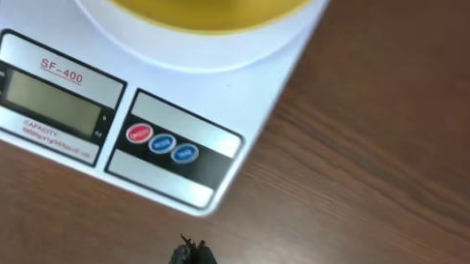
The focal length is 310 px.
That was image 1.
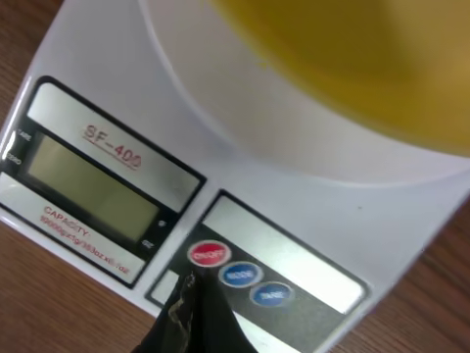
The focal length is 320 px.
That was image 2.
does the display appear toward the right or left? left
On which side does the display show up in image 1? left
